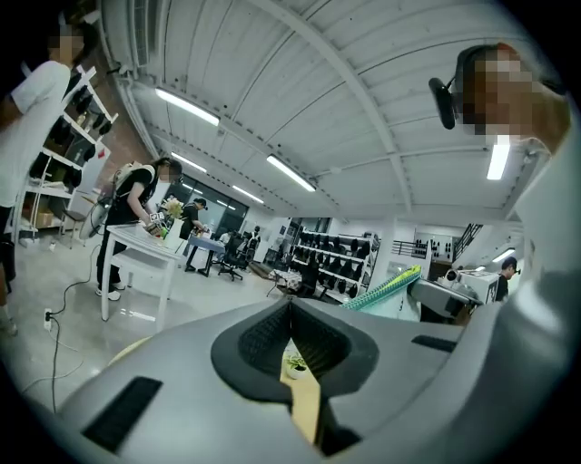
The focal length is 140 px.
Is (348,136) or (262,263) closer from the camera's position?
(348,136)

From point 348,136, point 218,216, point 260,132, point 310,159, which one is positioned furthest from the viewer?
point 218,216

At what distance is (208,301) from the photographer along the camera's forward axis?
173.9 centimetres

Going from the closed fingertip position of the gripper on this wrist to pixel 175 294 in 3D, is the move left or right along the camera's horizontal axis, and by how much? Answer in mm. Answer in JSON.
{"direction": "left", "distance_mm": 1532}

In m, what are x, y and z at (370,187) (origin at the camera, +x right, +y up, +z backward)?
(1.709, 0.946, -2.535)

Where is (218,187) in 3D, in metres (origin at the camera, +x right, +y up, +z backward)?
(-2.507, 1.621, -4.454)

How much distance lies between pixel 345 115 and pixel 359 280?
8.597ft

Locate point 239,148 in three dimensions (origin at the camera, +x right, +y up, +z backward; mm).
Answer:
(-1128, 1929, -2744)

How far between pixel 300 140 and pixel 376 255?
2764 millimetres

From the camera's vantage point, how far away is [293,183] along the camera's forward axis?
3.608m

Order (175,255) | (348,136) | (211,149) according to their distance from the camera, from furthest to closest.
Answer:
(211,149) → (348,136) → (175,255)

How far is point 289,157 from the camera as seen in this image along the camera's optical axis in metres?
2.615

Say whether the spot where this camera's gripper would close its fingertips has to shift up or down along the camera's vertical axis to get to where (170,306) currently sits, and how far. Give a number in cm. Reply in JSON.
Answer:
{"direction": "down", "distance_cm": 81.1}

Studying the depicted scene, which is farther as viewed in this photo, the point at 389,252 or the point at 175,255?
the point at 389,252

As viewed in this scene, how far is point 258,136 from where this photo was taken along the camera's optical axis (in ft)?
7.387

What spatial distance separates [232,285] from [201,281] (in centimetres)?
74.4

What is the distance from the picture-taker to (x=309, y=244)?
11.714ft

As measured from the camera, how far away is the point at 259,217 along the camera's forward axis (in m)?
4.998

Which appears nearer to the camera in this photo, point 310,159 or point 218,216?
point 310,159

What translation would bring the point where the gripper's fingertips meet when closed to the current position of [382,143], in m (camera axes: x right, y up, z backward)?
(1.312, 1.307, -1.398)

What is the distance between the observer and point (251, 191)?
14.891ft

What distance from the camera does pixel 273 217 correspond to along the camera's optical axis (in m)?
5.273

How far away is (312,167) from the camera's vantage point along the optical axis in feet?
8.807

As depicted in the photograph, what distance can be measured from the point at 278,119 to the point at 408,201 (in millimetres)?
2735

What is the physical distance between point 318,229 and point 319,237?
79.98 inches

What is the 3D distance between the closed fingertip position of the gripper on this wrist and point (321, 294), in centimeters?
291.4

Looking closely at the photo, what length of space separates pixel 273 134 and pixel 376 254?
10.360ft
